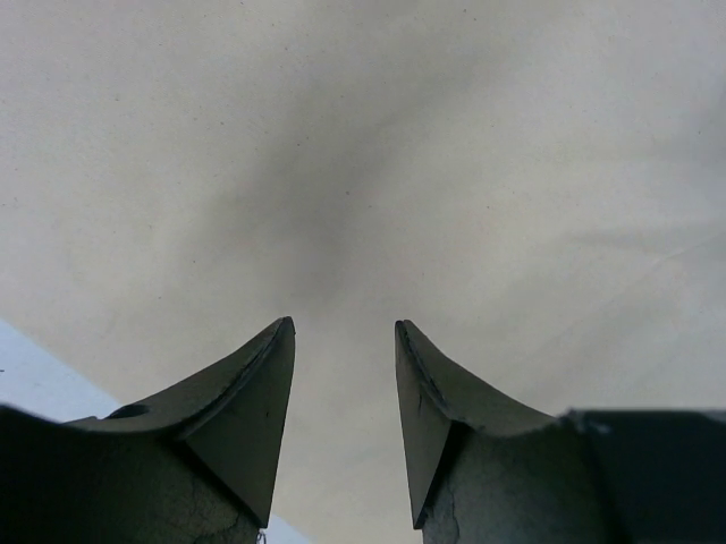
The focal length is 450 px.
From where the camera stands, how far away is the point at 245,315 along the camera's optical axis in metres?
0.205

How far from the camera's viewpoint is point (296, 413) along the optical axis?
228 millimetres

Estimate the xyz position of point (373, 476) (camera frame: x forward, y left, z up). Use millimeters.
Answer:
(249, -7, -112)

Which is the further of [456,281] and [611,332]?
[611,332]

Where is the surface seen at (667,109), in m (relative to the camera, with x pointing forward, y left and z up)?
(0.192, -0.134, 0.073)

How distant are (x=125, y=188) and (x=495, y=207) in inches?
6.18

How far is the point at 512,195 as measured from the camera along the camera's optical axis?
0.199 meters

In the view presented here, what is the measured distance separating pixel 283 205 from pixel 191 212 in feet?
0.125

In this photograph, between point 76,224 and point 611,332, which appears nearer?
point 76,224

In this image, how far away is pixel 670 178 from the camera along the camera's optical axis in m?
0.204

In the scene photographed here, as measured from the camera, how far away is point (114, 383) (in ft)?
0.689

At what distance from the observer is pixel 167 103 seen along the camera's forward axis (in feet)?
0.556

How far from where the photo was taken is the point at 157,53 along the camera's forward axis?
0.163m

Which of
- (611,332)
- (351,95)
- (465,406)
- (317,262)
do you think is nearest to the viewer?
(465,406)

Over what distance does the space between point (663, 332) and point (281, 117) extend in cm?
22.2

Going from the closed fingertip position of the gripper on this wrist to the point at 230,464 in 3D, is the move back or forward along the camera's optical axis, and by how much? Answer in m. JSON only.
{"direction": "back", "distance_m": 0.070}

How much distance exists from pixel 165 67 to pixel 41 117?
0.166ft

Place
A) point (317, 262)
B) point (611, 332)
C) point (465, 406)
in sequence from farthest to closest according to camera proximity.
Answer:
point (611, 332), point (317, 262), point (465, 406)

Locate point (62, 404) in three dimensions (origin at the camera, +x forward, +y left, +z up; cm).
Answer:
(21.1, 14.2, -6.1)

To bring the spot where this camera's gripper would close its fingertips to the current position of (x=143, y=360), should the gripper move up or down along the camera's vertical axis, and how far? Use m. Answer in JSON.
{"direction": "down", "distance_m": 0.022}

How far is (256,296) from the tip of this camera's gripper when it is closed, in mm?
68

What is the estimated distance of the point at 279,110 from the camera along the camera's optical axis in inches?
6.90

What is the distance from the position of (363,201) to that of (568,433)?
0.166 meters

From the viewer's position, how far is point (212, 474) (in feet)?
0.229

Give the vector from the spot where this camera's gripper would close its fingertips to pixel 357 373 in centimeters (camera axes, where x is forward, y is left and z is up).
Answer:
(7.4, -0.4, -3.1)

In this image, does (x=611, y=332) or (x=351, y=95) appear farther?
(x=611, y=332)

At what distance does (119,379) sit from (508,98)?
0.216 metres
